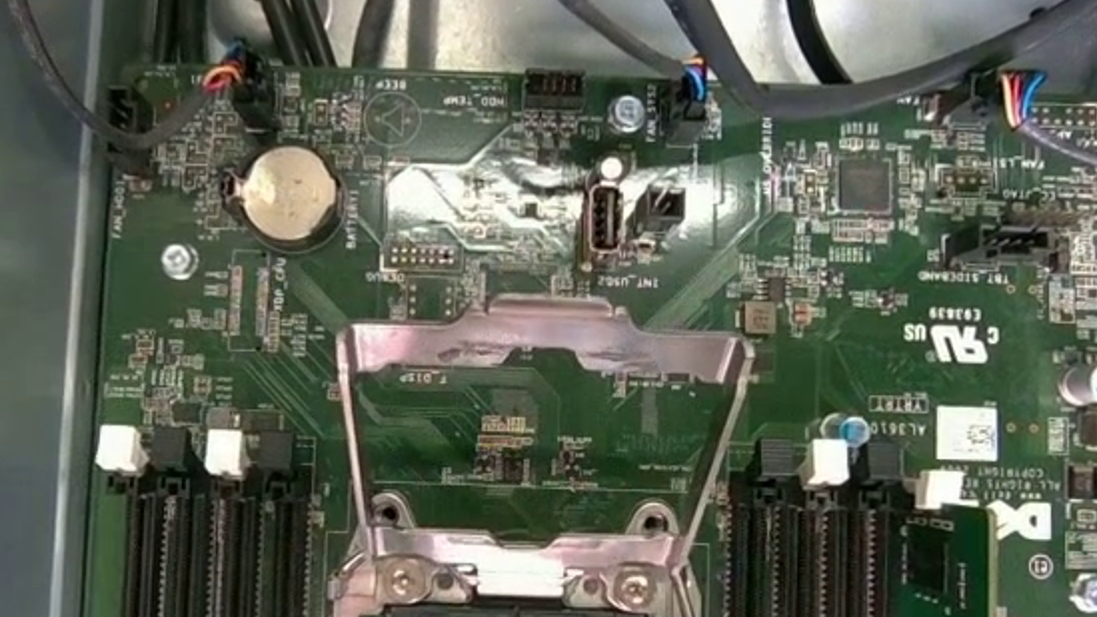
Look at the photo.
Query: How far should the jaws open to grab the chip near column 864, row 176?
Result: approx. 0.4in
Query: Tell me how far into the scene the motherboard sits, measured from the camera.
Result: approx. 6.1in
